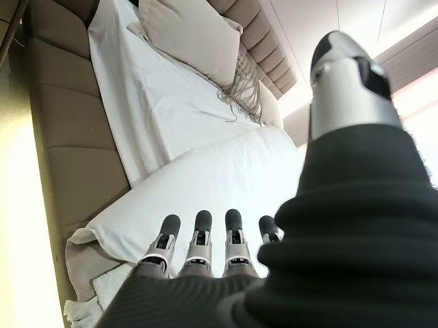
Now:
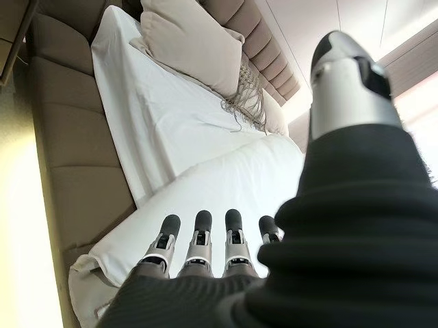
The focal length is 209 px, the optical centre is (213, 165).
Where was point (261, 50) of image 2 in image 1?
[259, 41]
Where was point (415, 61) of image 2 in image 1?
[410, 60]
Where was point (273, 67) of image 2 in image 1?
[270, 59]
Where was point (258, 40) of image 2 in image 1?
[256, 31]
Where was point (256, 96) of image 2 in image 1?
[253, 87]
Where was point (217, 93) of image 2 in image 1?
[214, 82]
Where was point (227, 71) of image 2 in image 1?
[224, 61]
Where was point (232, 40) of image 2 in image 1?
[230, 30]
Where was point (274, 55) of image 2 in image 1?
[271, 47]
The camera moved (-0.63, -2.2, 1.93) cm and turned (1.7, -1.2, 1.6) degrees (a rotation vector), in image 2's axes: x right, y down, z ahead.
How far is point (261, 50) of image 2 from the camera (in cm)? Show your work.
In image 1: (259, 41)
Lens distortion: small
With the camera's turn undone = (259, 41) rotated by (-1.7, 1.2, -1.6) degrees = (259, 47)
Shift in y = 47 − 50 = -3 px, too small to triangulate
Depth ≈ 135.8 cm
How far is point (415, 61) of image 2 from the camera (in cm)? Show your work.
In image 1: (410, 60)
Lens distortion: small
With the camera's turn undone = (410, 60) rotated by (-1.7, 1.2, -1.6) degrees = (412, 60)
Shift in x = 412 − 415 = -3 px, too small to triangulate
Depth ≈ 211.9 cm
